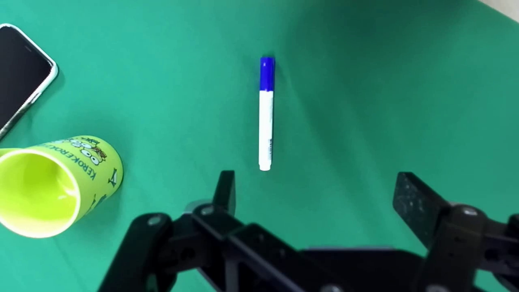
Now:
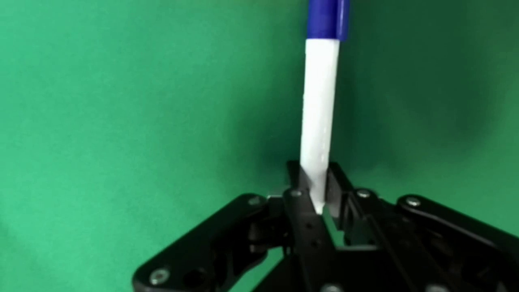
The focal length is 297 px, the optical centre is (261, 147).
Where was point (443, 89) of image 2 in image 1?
[340, 110]
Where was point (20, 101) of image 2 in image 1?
[153, 112]
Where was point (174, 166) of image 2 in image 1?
[218, 144]
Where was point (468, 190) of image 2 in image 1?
[357, 159]
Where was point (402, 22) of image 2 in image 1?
[319, 82]
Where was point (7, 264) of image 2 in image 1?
[130, 194]
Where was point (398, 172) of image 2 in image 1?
[323, 149]
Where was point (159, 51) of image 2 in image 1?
[217, 92]
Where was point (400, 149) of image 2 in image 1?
[323, 137]
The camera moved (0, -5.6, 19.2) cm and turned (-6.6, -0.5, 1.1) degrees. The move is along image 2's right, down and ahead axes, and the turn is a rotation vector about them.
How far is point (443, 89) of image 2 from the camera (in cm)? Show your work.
Same point in image 1: (340, 110)
Lens distortion: small
With the camera's turn undone = (340, 110) rotated by (6.6, 0.5, -1.1) degrees = (343, 73)
Shift in x = 343 − 443 = -100 px
Pixels from centre = 343 − 261 = 82 px
Depth = (focal length × move right − pixels from centre × move ahead) ÷ shift = (297 × 0 − 82 × 19.2) ÷ (-100) = (0 − 1574.4) ÷ (-100) = -1574.4 ÷ (-100) = 15.7 cm
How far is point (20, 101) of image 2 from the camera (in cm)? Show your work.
Same point in image 1: (153, 112)
Lens distortion: small
With the camera's turn undone = (153, 112) rotated by (6.6, 0.5, -1.1) degrees = (153, 79)
Shift in x = 153 − 20 = 133 px
Pixels from centre = 153 − 261 = -108 px
Depth = (focal length × move right − pixels from centre × move ahead) ÷ shift = (297 × 0 − (-108) × 19.2) ÷ 133 = (0 − (-2073.6)) ÷ 133 = 2073.6 ÷ 133 = 15.6 cm
